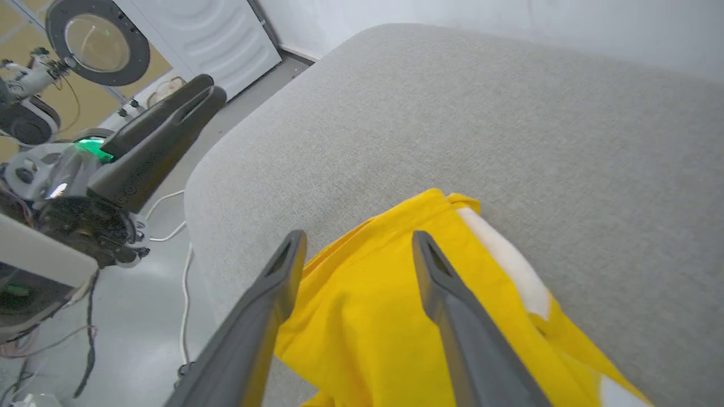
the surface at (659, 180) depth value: 6.8 inches
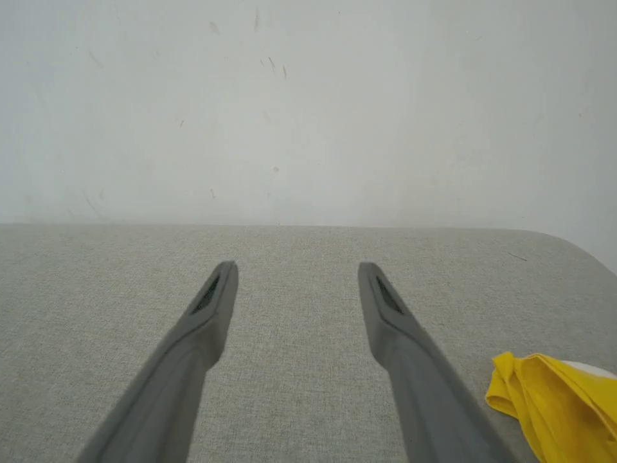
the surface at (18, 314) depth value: 11.4 inches
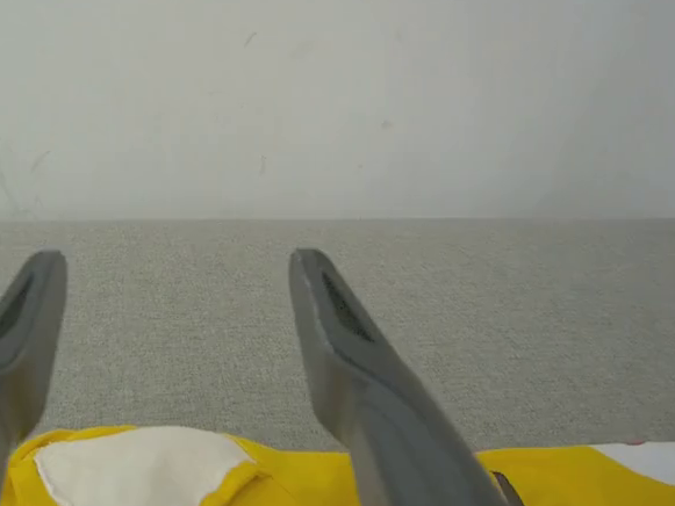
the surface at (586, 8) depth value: 24.2 inches
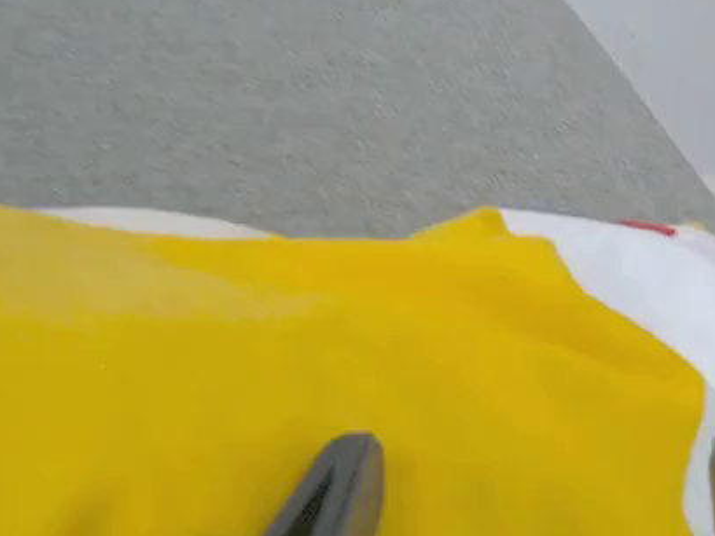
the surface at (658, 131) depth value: 11.9 inches
